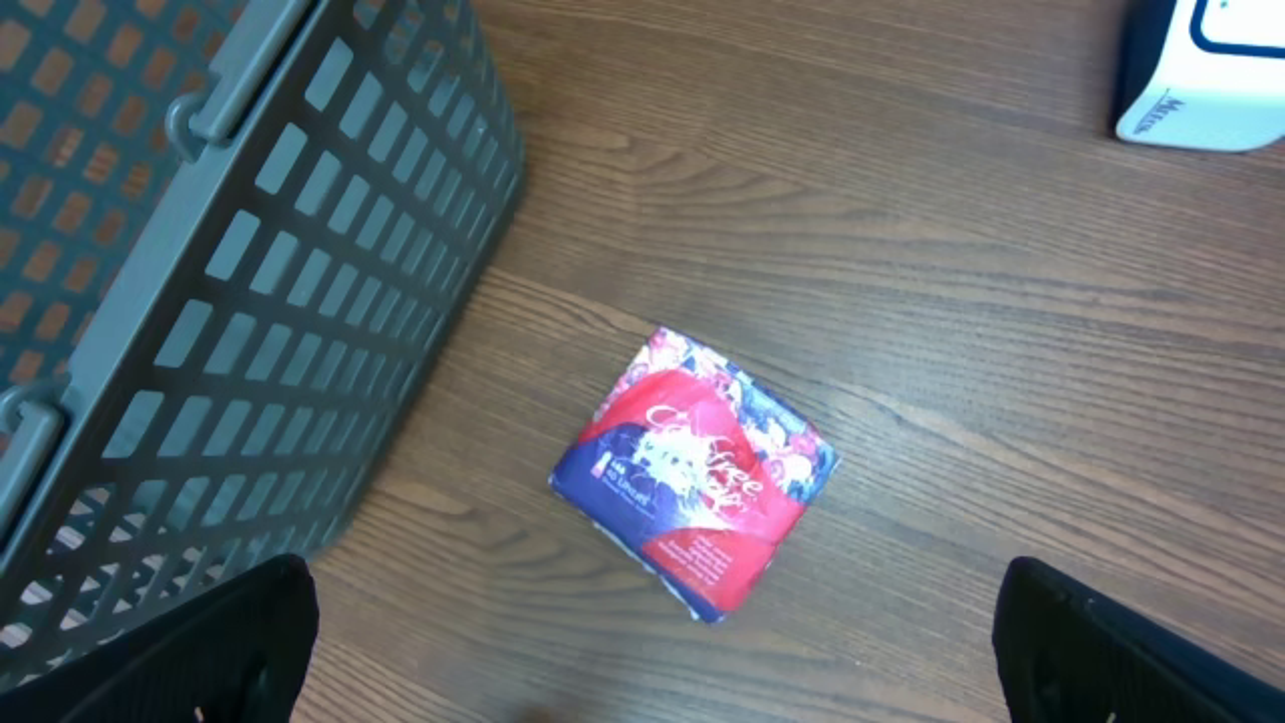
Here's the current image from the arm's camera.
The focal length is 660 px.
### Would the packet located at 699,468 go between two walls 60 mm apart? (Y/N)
N

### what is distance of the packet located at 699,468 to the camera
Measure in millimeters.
approximately 369 mm

